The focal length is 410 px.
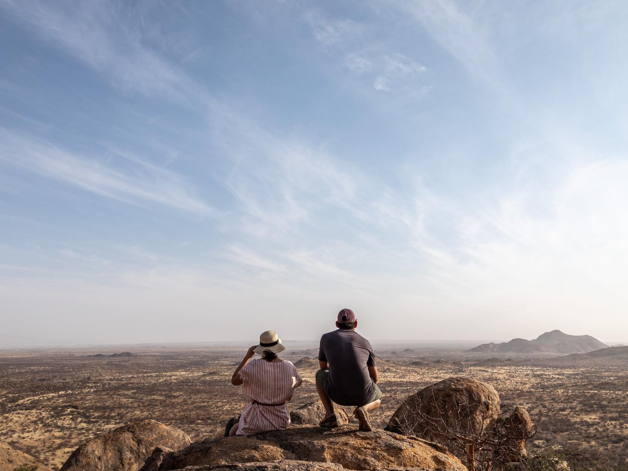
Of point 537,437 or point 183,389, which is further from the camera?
point 183,389

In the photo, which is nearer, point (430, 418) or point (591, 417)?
point (430, 418)

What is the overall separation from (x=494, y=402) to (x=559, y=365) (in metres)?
79.1

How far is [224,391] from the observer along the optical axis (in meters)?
40.2

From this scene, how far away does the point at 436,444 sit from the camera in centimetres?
532

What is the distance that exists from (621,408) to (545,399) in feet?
20.3

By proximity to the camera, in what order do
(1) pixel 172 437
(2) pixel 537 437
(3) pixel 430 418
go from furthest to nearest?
1. (2) pixel 537 437
2. (1) pixel 172 437
3. (3) pixel 430 418

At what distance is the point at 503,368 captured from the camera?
66.2 m

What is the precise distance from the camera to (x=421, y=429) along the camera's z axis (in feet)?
29.4

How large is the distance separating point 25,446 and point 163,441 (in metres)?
13.5

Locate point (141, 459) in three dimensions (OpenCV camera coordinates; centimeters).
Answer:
(-455, 589, 1085)

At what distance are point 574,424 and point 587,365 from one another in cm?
6606

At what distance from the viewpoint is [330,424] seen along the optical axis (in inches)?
206

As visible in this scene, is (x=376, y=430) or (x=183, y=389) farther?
(x=183, y=389)

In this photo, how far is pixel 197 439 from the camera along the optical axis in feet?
63.7

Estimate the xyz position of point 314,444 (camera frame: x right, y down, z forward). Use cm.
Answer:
(1, 235, 461)

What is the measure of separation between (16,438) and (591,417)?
30731 millimetres

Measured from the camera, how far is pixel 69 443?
20.4m

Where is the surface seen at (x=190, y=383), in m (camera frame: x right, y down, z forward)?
(-14.41, 17.36, 48.22)

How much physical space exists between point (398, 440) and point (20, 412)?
3491 centimetres

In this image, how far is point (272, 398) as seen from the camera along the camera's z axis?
5230mm

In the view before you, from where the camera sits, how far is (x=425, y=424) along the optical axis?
895 centimetres

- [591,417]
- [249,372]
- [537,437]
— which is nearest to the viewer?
[249,372]
